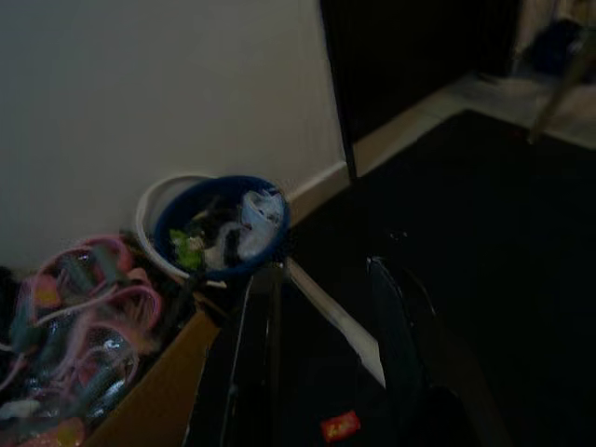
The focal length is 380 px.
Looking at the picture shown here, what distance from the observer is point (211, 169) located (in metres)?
0.966

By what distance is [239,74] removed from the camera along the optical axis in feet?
2.868

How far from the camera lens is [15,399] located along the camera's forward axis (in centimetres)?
62.1

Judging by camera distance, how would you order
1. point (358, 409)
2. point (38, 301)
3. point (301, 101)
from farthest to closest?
point (301, 101) → point (358, 409) → point (38, 301)

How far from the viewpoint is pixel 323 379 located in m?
0.867

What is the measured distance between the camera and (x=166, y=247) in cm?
83.8

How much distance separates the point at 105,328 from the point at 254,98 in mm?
600

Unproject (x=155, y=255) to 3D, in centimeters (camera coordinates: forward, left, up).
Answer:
(75.5, 28.3, -7.3)

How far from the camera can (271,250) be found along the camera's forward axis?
78.8cm

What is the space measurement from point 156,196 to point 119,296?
0.886 ft

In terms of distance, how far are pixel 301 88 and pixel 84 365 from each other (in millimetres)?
774

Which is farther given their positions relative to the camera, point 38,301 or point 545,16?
point 545,16

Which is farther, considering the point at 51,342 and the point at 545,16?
the point at 545,16

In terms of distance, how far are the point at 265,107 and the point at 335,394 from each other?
700 mm

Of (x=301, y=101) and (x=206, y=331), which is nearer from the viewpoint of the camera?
(x=206, y=331)

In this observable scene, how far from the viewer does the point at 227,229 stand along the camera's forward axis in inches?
33.96

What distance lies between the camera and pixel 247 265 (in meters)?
0.776

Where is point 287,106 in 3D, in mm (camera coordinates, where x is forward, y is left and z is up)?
(991, 26, 294)

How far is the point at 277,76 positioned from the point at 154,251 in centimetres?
50.8

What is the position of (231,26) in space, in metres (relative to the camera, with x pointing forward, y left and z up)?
(0.810, 0.141, 0.412)

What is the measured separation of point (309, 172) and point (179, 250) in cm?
50.6

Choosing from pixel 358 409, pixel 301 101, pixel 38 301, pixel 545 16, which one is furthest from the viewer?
pixel 545 16

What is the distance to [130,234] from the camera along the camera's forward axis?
90.4cm
